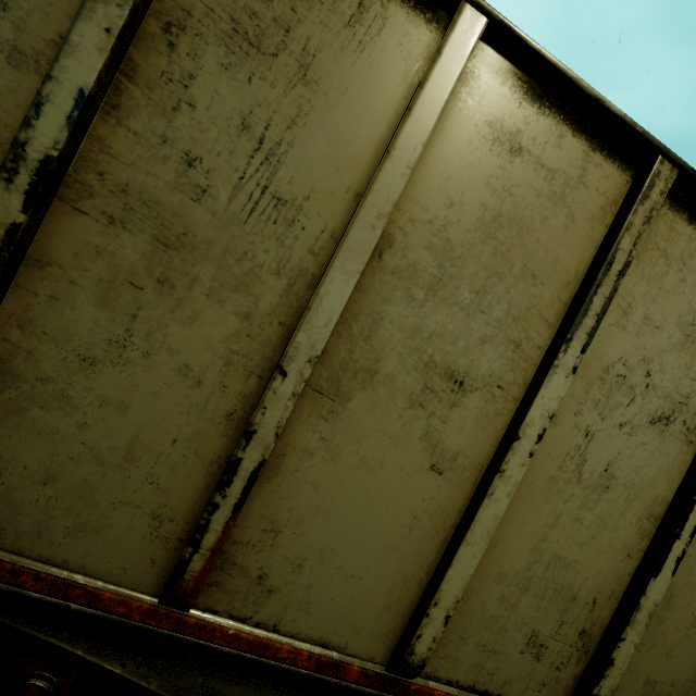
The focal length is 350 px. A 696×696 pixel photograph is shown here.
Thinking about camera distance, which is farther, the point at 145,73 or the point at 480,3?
the point at 480,3

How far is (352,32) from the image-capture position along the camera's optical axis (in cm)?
143

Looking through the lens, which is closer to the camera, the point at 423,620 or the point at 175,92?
the point at 175,92

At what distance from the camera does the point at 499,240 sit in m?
1.63

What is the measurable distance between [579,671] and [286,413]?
2261mm

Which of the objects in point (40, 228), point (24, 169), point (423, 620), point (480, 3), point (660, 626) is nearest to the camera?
point (24, 169)

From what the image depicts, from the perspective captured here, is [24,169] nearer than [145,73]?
Yes

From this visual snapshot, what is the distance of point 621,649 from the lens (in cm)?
190

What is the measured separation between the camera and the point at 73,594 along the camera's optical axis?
1428 mm

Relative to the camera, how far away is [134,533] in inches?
57.9

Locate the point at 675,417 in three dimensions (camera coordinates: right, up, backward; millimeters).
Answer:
(1804, -380, -1915)

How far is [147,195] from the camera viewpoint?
1.36m

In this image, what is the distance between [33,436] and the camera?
1.37 m

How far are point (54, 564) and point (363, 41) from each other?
8.22 ft

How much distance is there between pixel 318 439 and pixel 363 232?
3.04 ft

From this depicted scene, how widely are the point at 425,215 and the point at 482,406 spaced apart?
0.94 m

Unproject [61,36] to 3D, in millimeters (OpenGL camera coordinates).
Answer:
(-1040, 1131, -1263)

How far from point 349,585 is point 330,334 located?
1.22 meters

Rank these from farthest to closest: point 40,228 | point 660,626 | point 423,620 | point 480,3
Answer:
point 660,626 > point 423,620 > point 480,3 > point 40,228

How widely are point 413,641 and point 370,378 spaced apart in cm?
128

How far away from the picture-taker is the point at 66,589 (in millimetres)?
1422

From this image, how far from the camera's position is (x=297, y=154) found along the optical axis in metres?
1.44

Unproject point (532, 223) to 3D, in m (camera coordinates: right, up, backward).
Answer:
(0.88, 0.59, -1.66)
